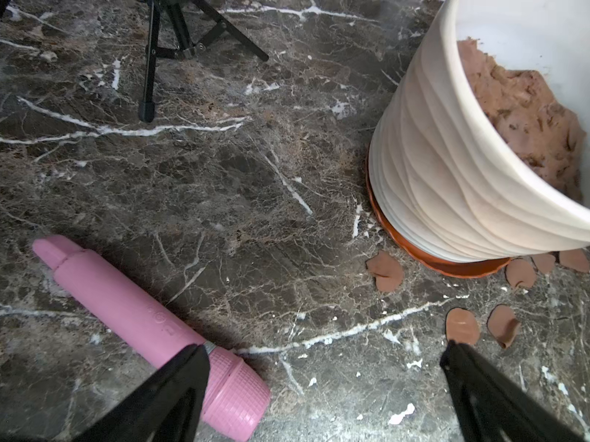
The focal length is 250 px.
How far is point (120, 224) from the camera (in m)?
0.24
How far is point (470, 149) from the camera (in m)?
0.14
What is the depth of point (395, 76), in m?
0.36
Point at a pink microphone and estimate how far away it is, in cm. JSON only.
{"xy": [237, 396], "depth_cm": 18.9}
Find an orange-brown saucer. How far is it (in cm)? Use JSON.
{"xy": [466, 270], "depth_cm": 27.7}
